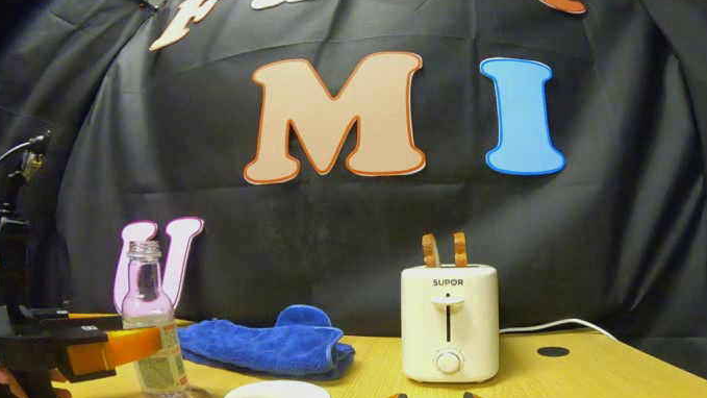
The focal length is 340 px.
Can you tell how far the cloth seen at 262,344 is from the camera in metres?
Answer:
0.461
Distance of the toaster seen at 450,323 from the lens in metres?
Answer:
0.364
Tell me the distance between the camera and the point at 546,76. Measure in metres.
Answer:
0.607
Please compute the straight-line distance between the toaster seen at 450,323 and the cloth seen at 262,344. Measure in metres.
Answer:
0.291
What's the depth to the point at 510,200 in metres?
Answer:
0.605
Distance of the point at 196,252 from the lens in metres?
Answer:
0.747
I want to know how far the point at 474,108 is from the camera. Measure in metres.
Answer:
0.631
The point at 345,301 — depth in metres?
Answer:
0.655
